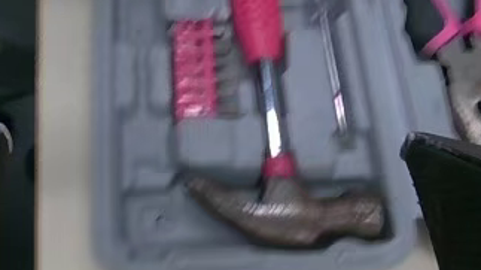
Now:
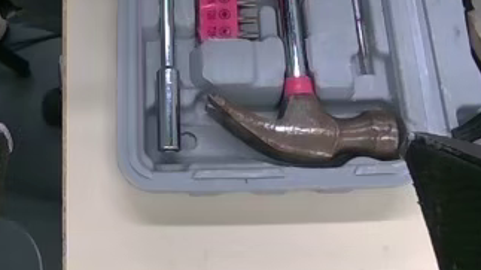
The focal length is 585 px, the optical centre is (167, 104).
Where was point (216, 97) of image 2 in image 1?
[194, 178]
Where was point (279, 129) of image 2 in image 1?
[259, 210]
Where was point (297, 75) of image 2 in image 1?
[276, 153]
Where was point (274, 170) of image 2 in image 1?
[255, 255]
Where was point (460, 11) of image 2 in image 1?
[439, 84]
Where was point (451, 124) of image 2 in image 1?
hidden
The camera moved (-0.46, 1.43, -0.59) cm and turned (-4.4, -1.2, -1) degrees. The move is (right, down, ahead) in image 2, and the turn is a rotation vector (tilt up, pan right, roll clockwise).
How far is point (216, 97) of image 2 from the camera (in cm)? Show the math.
Same point in image 1: (194, 178)
Lens distortion: small
Without the rotation = (194, 178) rotated by (4.4, 1.2, 1) degrees = (205, 133)
Parallax in y = 133 − 97 = 36 px
Pixels from centre = 133 − 104 = 29 px
Depth = (focal length × move down − pixels from centre × move ahead) / parallax = (585 × 1.43 − 29 × (-0.59)) / 36 = (836.55 − (-17.11)) / 36 = 853.66 / 36 = 23.7 cm
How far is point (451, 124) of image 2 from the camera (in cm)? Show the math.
Same point in image 1: hidden, so can't triangulate
Depth ≈ 21.9 cm
